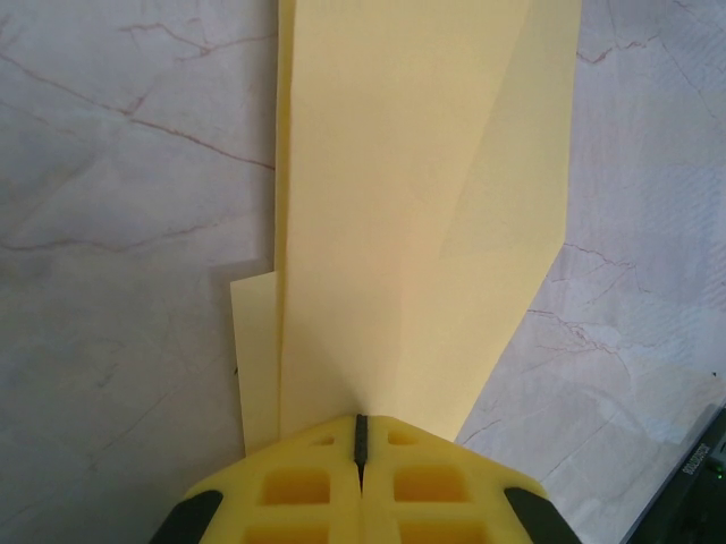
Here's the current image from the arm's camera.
How should the jaws travel relative to themselves to get to the yellow paper sheet near x=429, y=127?
1. 1 centimeter right, then 6 centimeters up, then 3 centimeters forward 2. 1 centimeter right, then 6 centimeters down, then 3 centimeters forward
Answer: 1. 1 centimeter right, then 6 centimeters up, then 3 centimeters forward
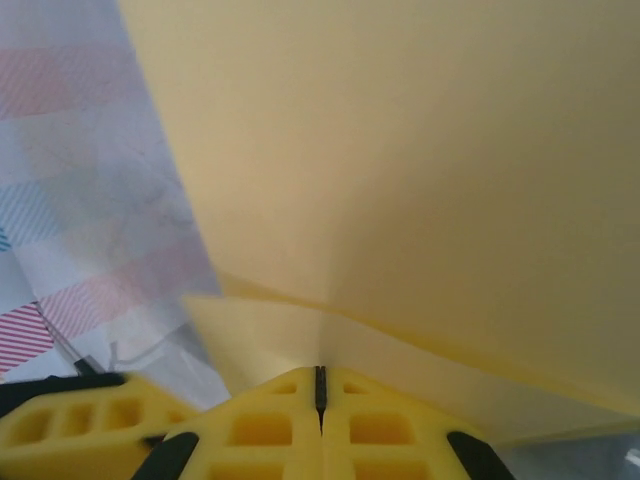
How should the jaws travel relative to themselves to get to the paper near x=416, y=167?
1. 2 centimeters right, then 5 centimeters up, then 0 centimeters back 2. 2 centimeters right, then 5 centimeters down, then 0 centimeters back
Answer: 1. 2 centimeters right, then 5 centimeters up, then 0 centimeters back
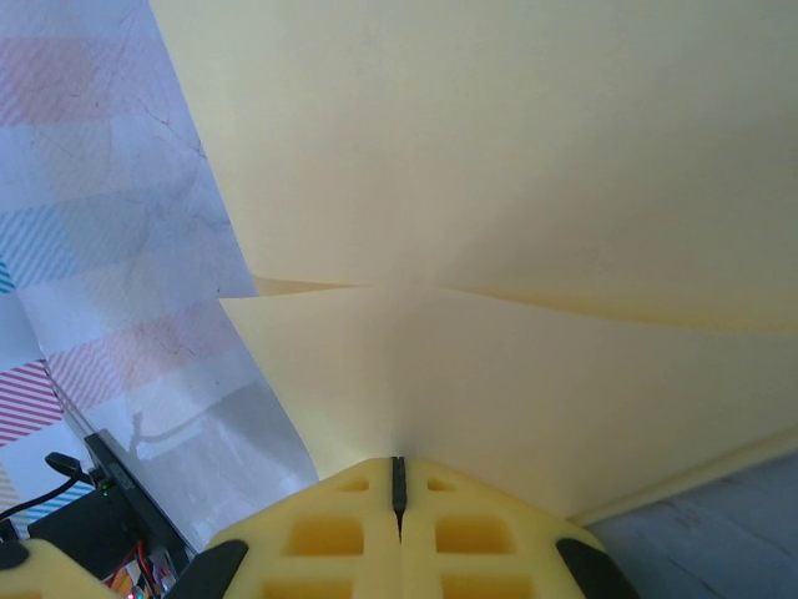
How should the jaws travel relative to themselves to get to the paper near x=569, y=411?
1. 2 centimeters left, then 3 centimeters up, then 2 centimeters back 2. 2 centimeters left, then 3 centimeters down, then 2 centimeters back 3. 2 centimeters right, then 3 centimeters up, then 2 centimeters back 4. 2 centimeters right, then 3 centimeters down, then 2 centimeters back
Answer: 3. 2 centimeters right, then 3 centimeters up, then 2 centimeters back
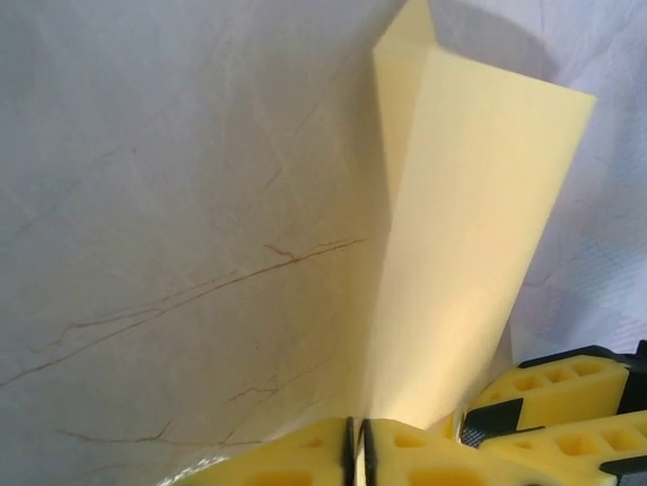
How should the jaws travel relative to themselves to get to the pale paper near x=482, y=153?
1. 3 centimeters left, then 5 centimeters down, then 5 centimeters forward 2. 3 centimeters left, then 5 centimeters up, then 5 centimeters forward 3. 3 centimeters right, then 5 centimeters up, then 5 centimeters forward 4. 3 centimeters right, then 5 centimeters down, then 5 centimeters forward
Answer: 3. 3 centimeters right, then 5 centimeters up, then 5 centimeters forward
